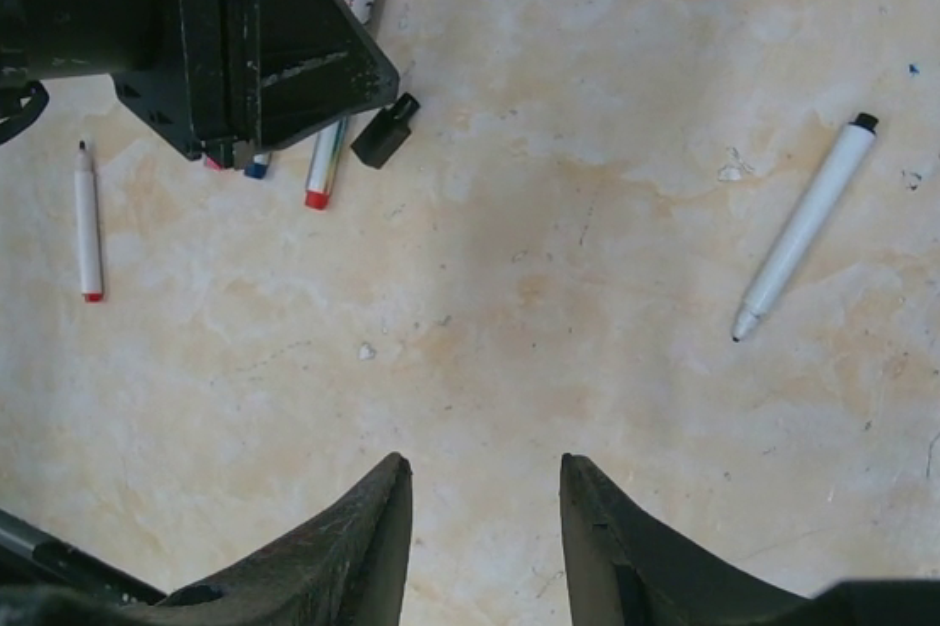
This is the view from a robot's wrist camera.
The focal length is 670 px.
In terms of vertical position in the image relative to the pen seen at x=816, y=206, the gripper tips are further down.
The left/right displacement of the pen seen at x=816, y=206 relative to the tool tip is 109mm to the right.
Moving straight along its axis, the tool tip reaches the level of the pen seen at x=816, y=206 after 105mm.
